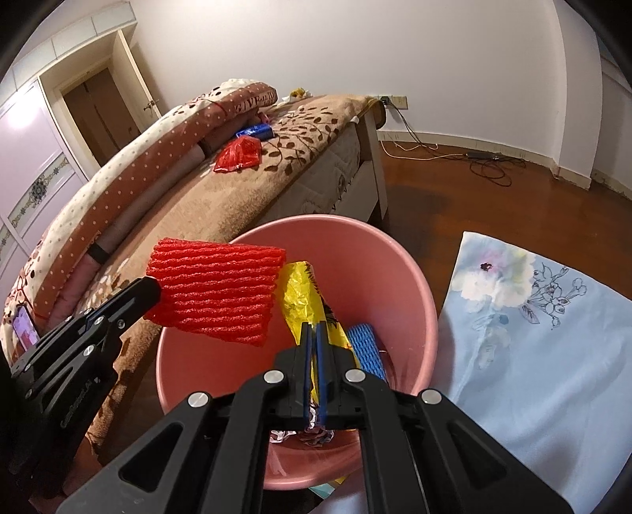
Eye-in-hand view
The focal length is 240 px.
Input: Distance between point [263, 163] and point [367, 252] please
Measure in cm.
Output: Somewhere around 30.7 cm.
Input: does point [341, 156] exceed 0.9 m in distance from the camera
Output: no
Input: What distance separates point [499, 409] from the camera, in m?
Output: Estimated at 0.106 m.
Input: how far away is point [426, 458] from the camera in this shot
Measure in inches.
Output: I'd say 1.9 in.
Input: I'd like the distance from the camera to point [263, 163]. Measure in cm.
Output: Around 40.9 cm.
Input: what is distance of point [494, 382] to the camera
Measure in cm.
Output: Somewhere near 11.8 cm.
